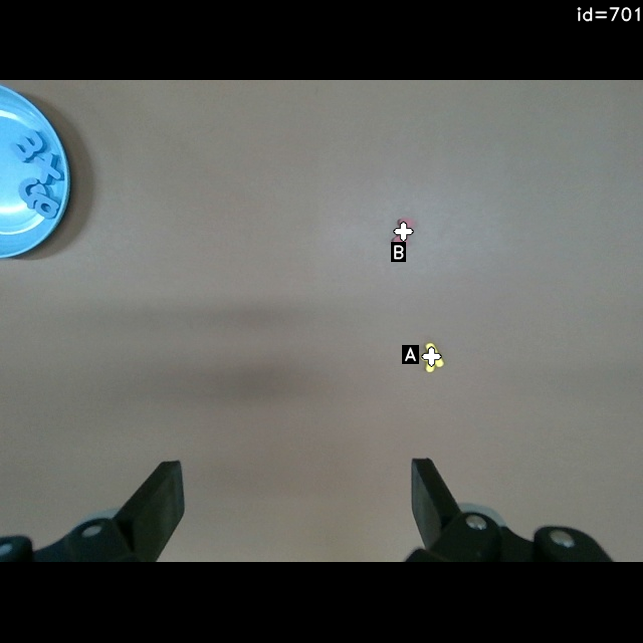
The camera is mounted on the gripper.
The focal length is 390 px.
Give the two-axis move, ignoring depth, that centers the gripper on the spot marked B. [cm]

Right 10.9 cm and up 13.3 cm.

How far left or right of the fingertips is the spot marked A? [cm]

Right 14.9 cm.

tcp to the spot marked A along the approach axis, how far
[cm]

32.2 cm.

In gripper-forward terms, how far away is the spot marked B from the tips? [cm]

32.0 cm.

